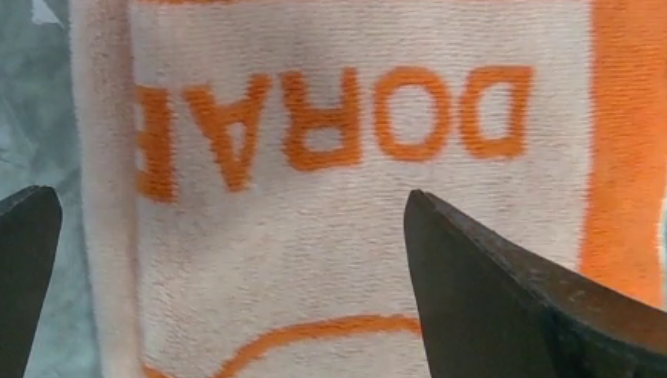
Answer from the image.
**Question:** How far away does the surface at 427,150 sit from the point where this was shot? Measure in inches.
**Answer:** 7.4 in.

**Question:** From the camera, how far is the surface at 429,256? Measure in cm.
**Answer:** 13.6 cm.

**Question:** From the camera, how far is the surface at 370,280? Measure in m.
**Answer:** 0.191 m.

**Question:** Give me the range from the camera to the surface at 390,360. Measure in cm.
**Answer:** 20.1 cm.

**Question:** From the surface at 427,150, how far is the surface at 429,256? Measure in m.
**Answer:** 0.057 m.

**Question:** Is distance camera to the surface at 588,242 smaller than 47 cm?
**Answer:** Yes.

